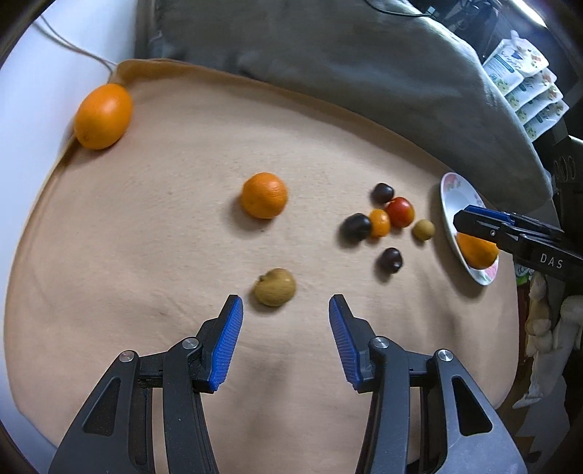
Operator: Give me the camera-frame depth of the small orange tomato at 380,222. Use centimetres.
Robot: around 19.7 cm
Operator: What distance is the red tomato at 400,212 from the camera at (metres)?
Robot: around 0.207 m
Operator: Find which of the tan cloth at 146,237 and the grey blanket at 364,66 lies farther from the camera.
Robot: the grey blanket
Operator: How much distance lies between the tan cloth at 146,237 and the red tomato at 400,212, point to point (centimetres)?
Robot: around 23.1 cm
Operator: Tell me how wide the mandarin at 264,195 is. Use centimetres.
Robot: around 3.5 cm
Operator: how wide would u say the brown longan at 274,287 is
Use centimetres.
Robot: around 3.0 cm
